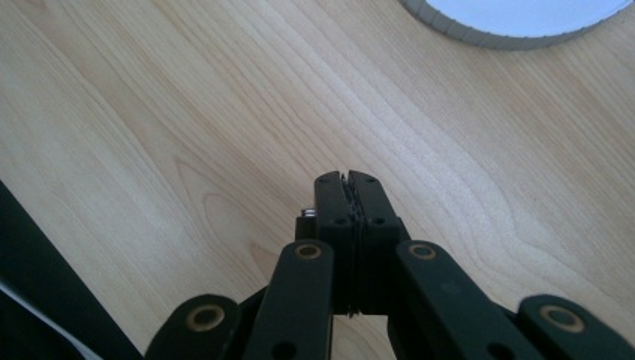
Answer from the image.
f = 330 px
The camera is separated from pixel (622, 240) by 185 millimetres.
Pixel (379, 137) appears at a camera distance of 197 millimetres.
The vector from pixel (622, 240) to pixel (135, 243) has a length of 292 millimetres.
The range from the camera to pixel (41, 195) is 214 millimetres.
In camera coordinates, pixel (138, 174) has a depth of 209 millimetres.
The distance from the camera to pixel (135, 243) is 208 millimetres.
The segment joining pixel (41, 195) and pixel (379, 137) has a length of 224 millimetres.
